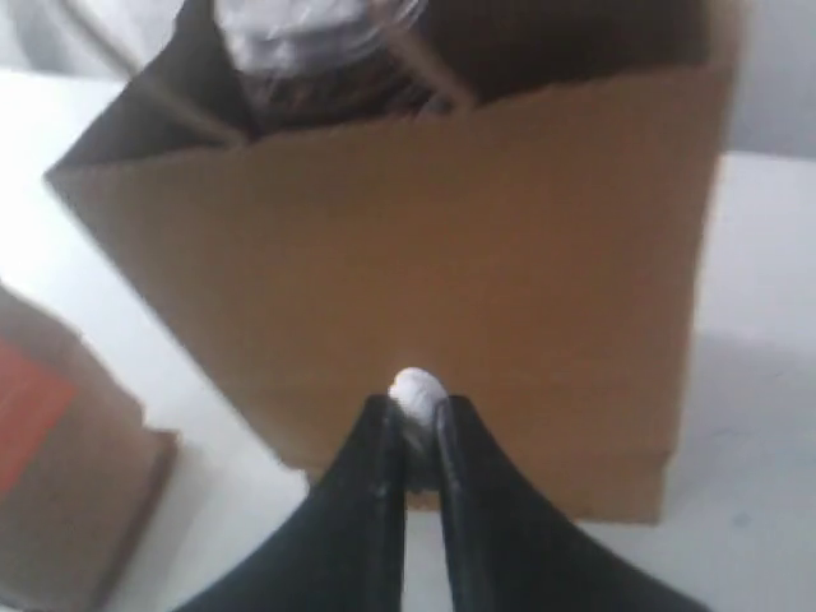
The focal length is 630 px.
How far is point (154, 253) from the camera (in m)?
0.231
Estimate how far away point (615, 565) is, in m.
0.065
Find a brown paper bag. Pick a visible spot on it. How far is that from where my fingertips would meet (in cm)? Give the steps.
Where the fingertips would meet: pixel (414, 456), depth ~ 12.0 cm
Brown paper bag: pixel (421, 255), depth ~ 20.7 cm
Ahead = object depth - fingertip depth = 20.7 - 12.0 = 8.7 cm
Right of the fingertips ~ 0.3 cm
Down from the fingertips ~ -4.2 cm
Straight-line distance = sqrt(ahead**2 + right**2 + down**2) = sqrt(8.7**2 + 0.3**2 + (-4.2)**2) = 9.7 cm
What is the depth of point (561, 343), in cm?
23.0
